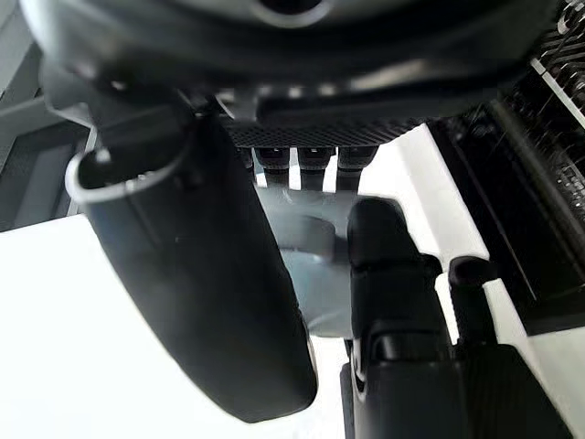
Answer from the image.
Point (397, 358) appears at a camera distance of 6.2 centimeters.
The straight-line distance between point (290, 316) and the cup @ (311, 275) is 2.5 centimeters.
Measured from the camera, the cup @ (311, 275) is 9.3 centimeters away.
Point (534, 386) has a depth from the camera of 7.2 centimeters.
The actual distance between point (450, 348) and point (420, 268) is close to 2.1 centimeters.
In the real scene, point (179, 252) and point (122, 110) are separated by 2.6 centimeters, point to point.
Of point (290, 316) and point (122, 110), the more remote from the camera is point (290, 316).
